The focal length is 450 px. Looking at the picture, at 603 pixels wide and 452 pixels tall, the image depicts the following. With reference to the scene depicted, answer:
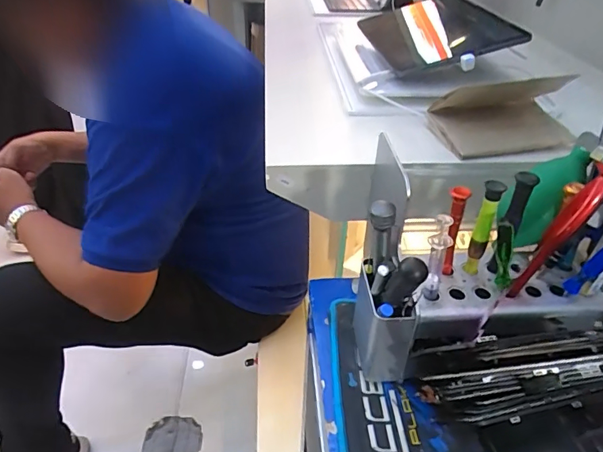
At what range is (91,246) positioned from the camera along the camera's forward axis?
26.88 inches

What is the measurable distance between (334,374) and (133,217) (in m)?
0.423

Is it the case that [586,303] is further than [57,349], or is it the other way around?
[57,349]

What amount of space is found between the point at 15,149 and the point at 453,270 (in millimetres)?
961

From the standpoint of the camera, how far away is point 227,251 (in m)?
0.876

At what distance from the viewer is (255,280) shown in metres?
0.919

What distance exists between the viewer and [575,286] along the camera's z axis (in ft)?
1.128

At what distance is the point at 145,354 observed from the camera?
1366mm

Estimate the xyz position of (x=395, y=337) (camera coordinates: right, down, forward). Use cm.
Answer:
(7.3, 8.6, 35.1)

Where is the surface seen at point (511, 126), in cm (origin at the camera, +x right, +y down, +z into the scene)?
(23.8, -11.2, 51.3)

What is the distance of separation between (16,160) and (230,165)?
0.536 metres

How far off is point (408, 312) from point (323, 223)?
0.741 metres

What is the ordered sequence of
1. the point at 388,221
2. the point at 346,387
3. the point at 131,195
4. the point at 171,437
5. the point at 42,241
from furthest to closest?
the point at 171,437, the point at 42,241, the point at 131,195, the point at 346,387, the point at 388,221

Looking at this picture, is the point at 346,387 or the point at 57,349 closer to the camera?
the point at 346,387

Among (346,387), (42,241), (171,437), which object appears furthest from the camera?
(171,437)

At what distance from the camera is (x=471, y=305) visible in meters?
0.346

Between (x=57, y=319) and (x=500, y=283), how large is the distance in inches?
28.18

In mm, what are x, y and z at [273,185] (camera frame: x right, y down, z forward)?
(-29, -41, 462)

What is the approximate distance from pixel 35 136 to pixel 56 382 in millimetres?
505

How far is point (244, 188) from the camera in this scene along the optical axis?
0.791m

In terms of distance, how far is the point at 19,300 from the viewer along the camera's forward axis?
0.769 meters

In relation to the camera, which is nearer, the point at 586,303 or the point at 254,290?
the point at 586,303

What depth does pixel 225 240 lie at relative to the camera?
2.832 ft
